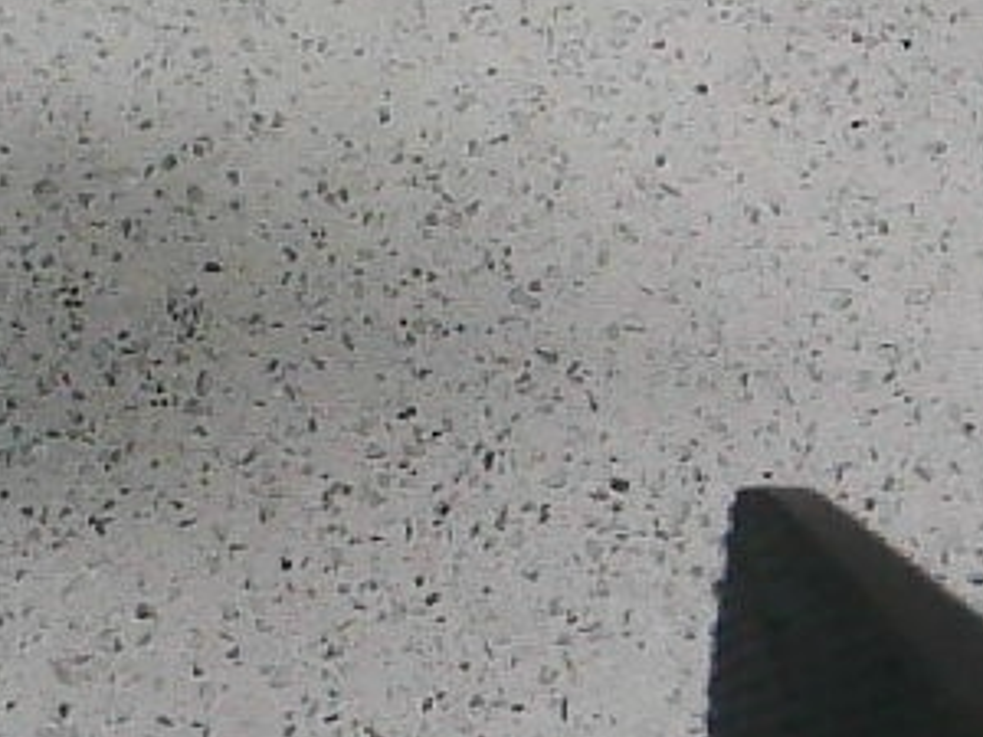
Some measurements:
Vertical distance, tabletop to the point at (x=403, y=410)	0 millimetres
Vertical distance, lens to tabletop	264 millimetres
